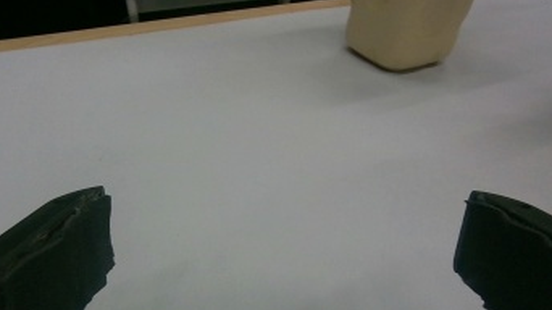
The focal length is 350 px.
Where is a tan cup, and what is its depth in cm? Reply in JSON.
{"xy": [402, 26], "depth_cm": 29.2}
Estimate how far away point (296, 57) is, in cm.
34.4
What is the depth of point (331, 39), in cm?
37.9
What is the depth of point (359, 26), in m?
0.327
